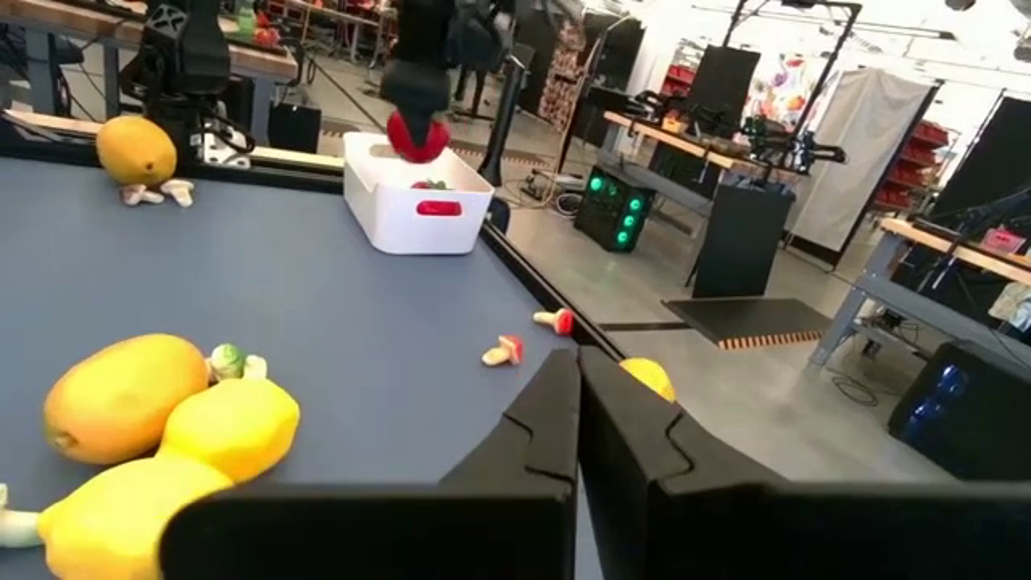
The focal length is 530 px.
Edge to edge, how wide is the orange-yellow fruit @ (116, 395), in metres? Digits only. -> 0.050
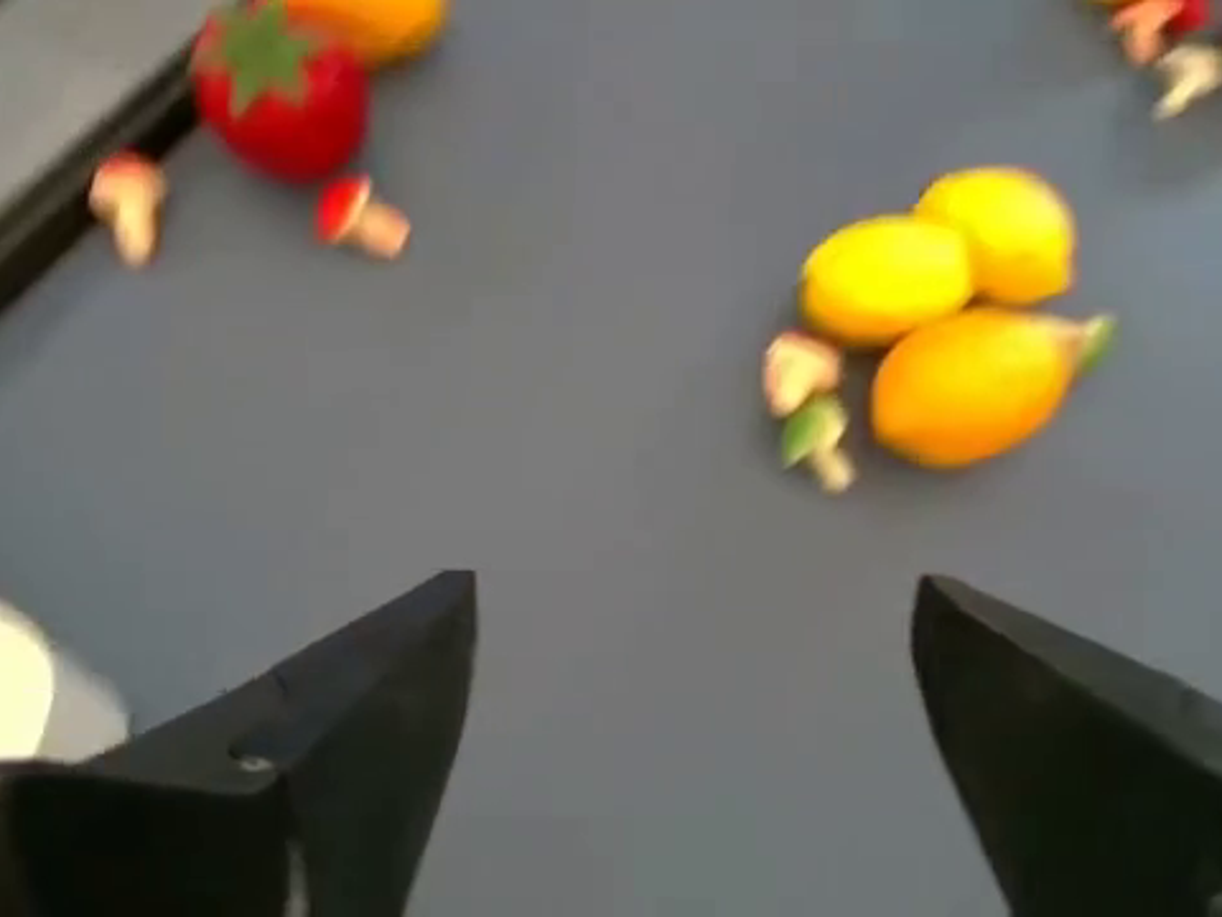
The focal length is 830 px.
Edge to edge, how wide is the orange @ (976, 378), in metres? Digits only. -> 0.078
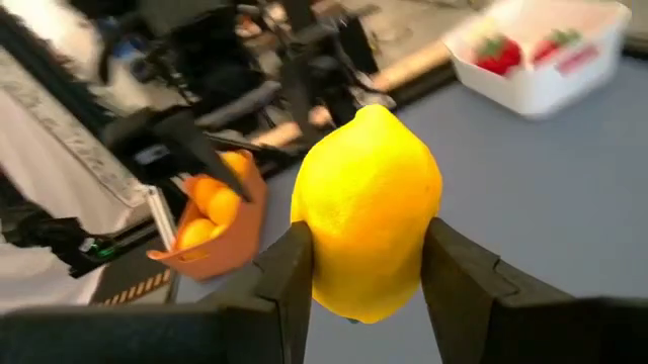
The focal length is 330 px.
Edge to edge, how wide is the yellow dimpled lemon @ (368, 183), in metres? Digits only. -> 0.042
